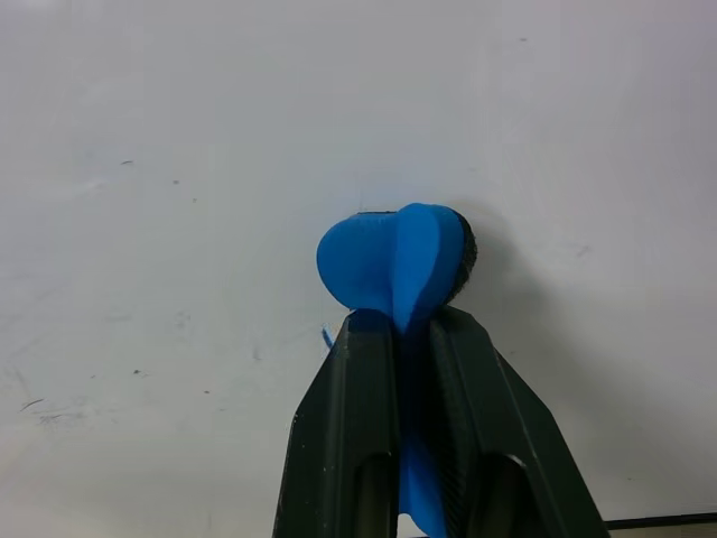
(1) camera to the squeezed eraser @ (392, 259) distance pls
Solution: about 8.9 cm
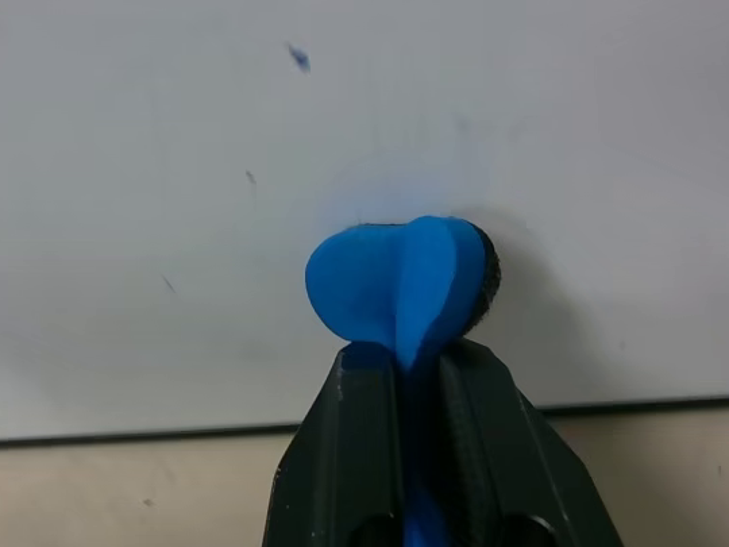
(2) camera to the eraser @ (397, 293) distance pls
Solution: about 9.0 cm
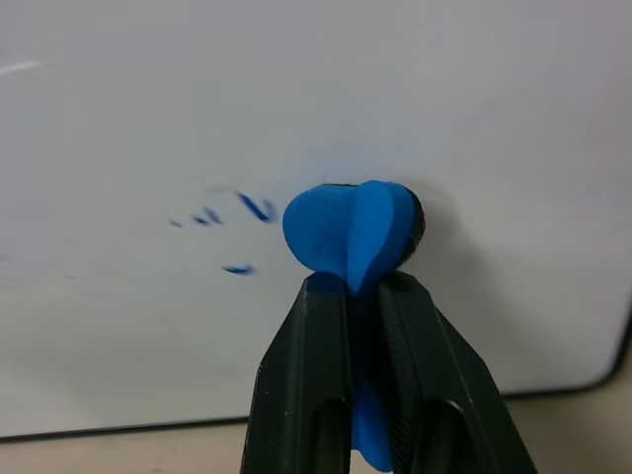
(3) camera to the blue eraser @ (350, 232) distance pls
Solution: about 8.9 cm
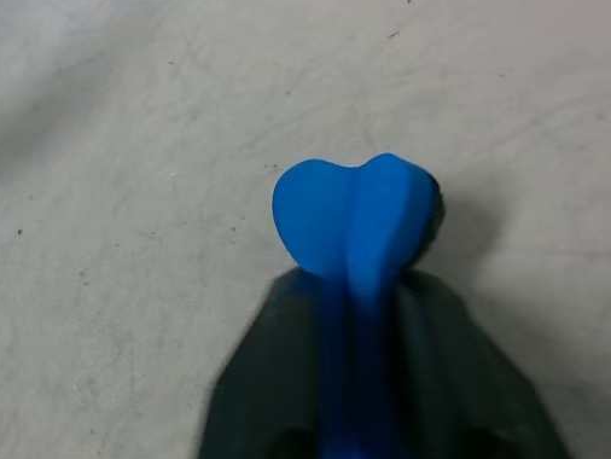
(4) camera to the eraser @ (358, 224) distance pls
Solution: about 9.0 cm
